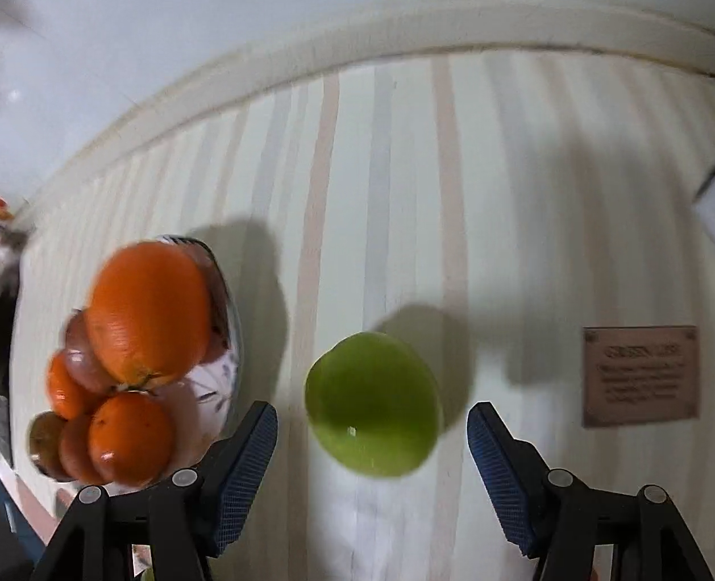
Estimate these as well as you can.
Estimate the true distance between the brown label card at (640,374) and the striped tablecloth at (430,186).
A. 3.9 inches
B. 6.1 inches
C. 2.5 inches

B

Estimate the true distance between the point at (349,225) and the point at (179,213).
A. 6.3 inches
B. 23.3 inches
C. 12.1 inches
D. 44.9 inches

A

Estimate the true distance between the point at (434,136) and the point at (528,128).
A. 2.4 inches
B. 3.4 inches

A

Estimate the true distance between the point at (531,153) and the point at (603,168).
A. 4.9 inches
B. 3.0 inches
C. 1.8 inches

C

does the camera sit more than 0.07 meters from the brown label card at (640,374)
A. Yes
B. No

A

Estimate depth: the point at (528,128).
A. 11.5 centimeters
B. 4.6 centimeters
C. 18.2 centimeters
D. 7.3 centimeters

C

